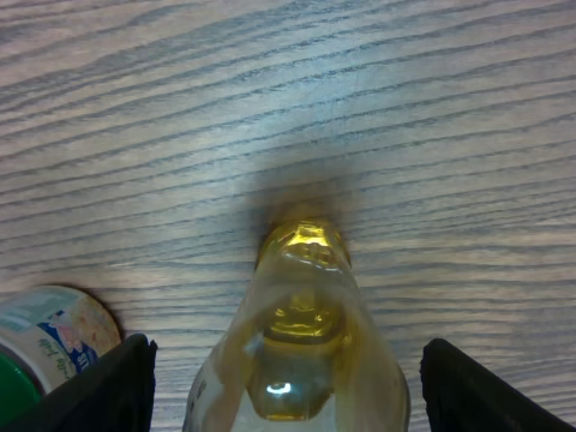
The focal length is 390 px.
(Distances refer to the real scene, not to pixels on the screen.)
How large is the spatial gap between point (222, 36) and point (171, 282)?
0.121m

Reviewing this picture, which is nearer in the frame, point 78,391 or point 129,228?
point 78,391

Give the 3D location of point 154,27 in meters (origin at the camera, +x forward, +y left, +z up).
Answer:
(0.180, 0.062, 0.087)

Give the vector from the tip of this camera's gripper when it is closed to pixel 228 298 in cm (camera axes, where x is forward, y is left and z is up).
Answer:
(10.1, 3.2, -0.7)

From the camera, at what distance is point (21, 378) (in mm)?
136

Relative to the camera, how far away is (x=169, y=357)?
202 mm

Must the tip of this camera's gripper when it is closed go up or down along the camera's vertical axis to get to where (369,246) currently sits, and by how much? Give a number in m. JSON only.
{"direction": "up", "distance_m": 0.019}

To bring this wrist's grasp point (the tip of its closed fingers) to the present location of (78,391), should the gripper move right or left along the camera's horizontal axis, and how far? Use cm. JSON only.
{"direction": "left", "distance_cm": 3.8}

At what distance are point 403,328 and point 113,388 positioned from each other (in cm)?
15.2

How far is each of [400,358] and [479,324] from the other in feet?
0.141

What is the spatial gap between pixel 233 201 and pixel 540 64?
157 mm

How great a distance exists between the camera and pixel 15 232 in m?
0.196

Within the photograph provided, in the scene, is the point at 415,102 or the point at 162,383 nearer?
the point at 415,102

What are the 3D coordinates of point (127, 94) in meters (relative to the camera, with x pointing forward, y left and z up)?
(0.185, 0.075, 0.057)

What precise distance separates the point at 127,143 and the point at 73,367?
0.331 ft

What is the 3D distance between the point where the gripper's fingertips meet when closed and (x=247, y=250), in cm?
10.1

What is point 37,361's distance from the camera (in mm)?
145

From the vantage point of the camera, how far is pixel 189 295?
7.75 inches

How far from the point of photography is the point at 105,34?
0.182m

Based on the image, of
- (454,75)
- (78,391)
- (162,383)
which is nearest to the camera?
(78,391)

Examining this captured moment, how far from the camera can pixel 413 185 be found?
184 millimetres

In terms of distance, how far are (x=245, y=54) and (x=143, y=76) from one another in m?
0.049

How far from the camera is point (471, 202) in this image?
0.184 m

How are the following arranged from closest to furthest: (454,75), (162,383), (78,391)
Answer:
(78,391) < (454,75) < (162,383)

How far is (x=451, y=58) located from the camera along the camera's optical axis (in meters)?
0.176

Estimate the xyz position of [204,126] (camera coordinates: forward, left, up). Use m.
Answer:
(0.185, 0.039, 0.042)
